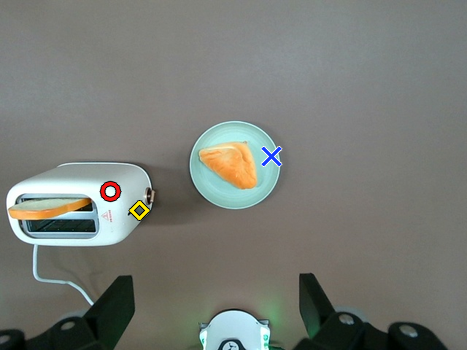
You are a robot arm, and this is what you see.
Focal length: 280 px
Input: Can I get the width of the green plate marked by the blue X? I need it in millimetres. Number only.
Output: 201
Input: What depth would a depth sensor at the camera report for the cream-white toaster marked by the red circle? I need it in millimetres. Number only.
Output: 500
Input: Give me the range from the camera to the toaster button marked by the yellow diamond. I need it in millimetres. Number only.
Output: 532
